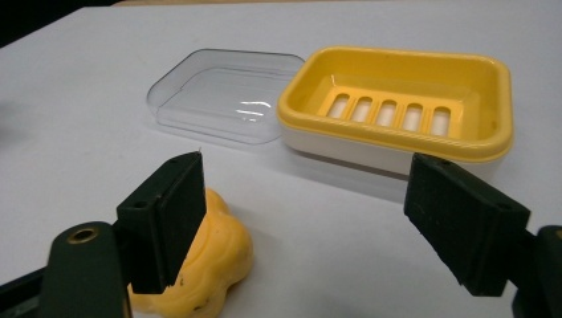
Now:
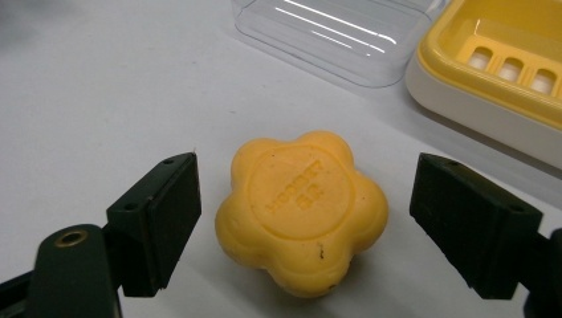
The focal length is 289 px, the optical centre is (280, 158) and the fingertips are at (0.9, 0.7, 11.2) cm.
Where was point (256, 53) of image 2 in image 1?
[169, 138]
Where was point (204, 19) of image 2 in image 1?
[131, 120]
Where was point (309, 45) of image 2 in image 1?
[210, 122]
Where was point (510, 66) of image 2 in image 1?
[366, 102]
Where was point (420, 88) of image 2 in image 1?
[289, 137]
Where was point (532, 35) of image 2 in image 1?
[371, 77]
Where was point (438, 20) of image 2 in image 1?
[287, 86]
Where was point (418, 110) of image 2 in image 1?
[297, 153]
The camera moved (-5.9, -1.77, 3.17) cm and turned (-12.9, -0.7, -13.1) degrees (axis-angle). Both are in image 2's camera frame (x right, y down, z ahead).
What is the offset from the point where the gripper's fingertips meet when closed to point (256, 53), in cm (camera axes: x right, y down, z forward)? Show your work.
Same point in image 1: (169, 138)
Lens distortion: small
With the camera's turn undone = (169, 138) rotated by (12.9, 0.7, 13.1) degrees = (183, 45)
Shift in x = 183 − 256 = -73 px
Pixels from centre = 183 − 280 = -97 px
Depth = (focal length × move right − pixels from centre × move ahead) / shift = (289 × (-5.9) − (-97) × 3.17) / (-73) = (-1705.1 − (-307.49)) / (-73) = -1397.61 / (-73) = 19.1 cm
Right of the camera = (x − centre x) × depth / focal length = (256 − 280) × 19.1 / 289 = -1.6 cm
Down from the camera = (y − centre y) × depth / focal length = (53 − 158) × 19.1 / 289 = -6.9 cm
Offset = (right, down, depth) − fingertips = (-1.6, -6.9, 19.1) − (0.9, 0.7, 11.2) = (-2.5, -7.6, 7.9) cm
Between the fingers? no
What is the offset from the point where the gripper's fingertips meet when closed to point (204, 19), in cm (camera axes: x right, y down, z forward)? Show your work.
Same point in image 1: (131, 120)
Lens distortion: small
With the camera's turn undone = (131, 120) rotated by (12.9, 0.7, 13.1) degrees = (146, 16)
Shift in x = 146 − 204 = -58 px
Pixels from centre = 146 − 280 = -134 px
Depth = (focal length × move right − pixels from centre × move ahead) / shift = (289 × (-5.9) − (-134) × 3.17) / (-58) = (-1705.1 − (-424.78)) / (-58) = -1280.32 / (-58) = 22.1 cm
Right of the camera ≈ -5.8 cm
Down from the camera ≈ -10.8 cm
Offset = (right, down, depth) − fingertips = (-5.8, -10.8, 22.1) − (0.9, 0.7, 11.2) = (-6.7, -11.5, 10.9) cm
Between the fingers? no
